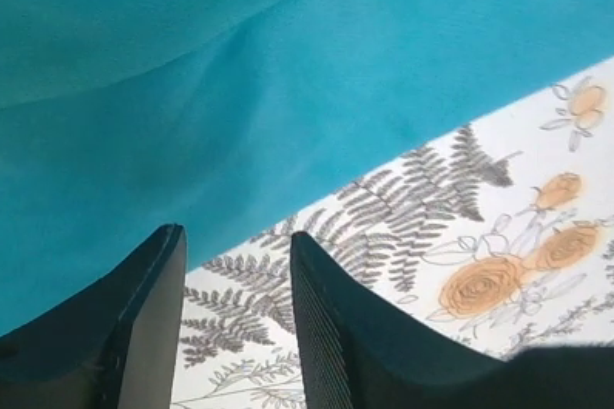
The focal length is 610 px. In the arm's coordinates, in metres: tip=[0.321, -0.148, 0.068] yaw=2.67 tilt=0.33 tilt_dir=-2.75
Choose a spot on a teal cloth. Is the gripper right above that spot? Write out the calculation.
Teal cloth: pixel (62, 23)
Where the gripper would land: (204, 148)
Offset right in the picture ~ -0.033 m
Offset up in the picture ~ 0.046 m
Picture right, in the arm's axes = (cos(yaw), sin(yaw)) = (cos(2.67), sin(2.67)) = (-0.891, 0.454)
Picture up, in the arm's axes = (-sin(yaw), cos(yaw)) = (-0.454, -0.891)
Move = offset right * picture right + offset up * picture up = -0.033 * (-0.891, 0.454) + 0.046 * (-0.454, -0.891) = (0.009, -0.056) m
Target = tip + move = (0.321, -0.148) + (0.009, -0.056) = (0.330, -0.204) m
Distance to move = sqrt(0.009**2 + (-0.056)**2) = 0.057 m
Lined up (within 0.02 m)? 0.057 >= 0.02, so no
